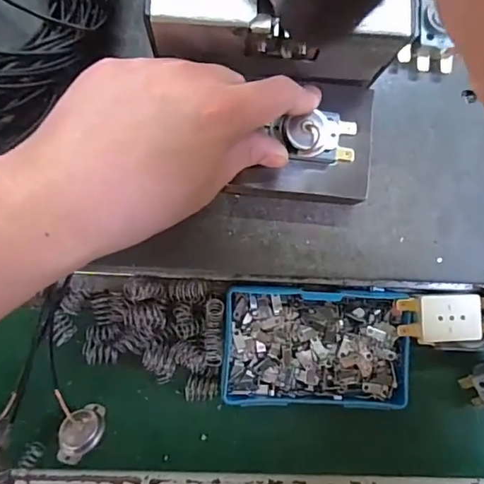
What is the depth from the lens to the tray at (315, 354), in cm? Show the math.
Edge pixels: (223, 345), (410, 350)
Physical size across the line of sight: about 11.8 cm
Apparent size = sqrt((410 - 223)^2 + (350 - 345)^2) = 187 px
Focal length: about 500 px
Depth = focal length * physical size / apparent size = 500 * 11.8 / 187 = 31.6 cm
